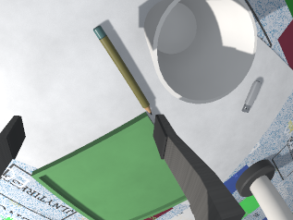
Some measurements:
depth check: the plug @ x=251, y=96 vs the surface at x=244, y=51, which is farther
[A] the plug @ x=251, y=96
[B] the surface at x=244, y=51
A
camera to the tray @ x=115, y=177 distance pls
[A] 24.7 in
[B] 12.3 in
B
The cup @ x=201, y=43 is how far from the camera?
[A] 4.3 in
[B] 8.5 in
B
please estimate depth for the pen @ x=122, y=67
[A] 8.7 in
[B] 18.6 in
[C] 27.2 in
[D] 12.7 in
A
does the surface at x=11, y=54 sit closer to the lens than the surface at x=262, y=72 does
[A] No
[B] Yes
B
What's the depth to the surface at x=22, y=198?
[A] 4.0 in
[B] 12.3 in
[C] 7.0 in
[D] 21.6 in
B
